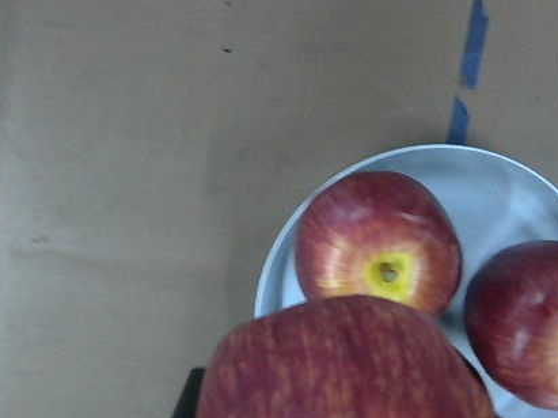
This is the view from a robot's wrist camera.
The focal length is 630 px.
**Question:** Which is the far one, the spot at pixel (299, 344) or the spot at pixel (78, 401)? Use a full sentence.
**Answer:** Of the spot at pixel (299, 344) and the spot at pixel (78, 401), the more remote from the camera is the spot at pixel (78, 401).

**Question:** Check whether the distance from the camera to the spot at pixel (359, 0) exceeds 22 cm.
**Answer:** Yes.

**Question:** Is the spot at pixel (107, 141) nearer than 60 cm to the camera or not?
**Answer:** Yes.

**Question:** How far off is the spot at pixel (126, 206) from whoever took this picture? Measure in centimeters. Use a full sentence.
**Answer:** Relative to the camera, the spot at pixel (126, 206) sits at a depth of 33.7 cm.

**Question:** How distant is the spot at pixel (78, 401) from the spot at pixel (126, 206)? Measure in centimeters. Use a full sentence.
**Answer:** The real-world distance between the spot at pixel (126, 206) and the spot at pixel (78, 401) is approximately 11.3 cm.

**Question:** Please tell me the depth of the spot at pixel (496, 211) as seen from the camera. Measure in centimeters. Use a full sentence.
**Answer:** In this image, the depth of the spot at pixel (496, 211) is roughly 33.5 cm.

